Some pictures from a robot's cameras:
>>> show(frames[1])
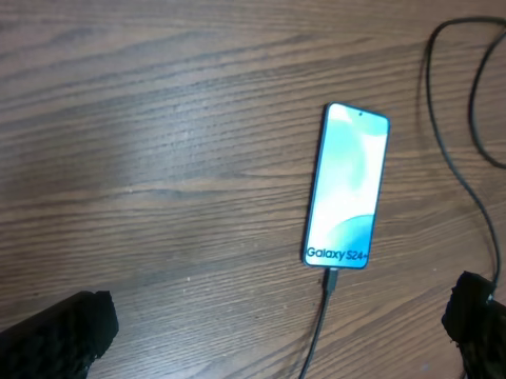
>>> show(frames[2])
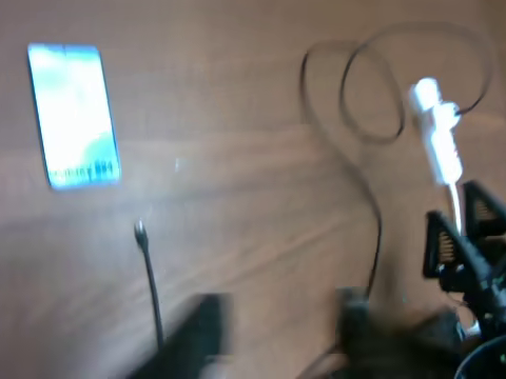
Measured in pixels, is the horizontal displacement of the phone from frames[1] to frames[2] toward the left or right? Left
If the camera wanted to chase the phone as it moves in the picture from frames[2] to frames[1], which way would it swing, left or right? Right
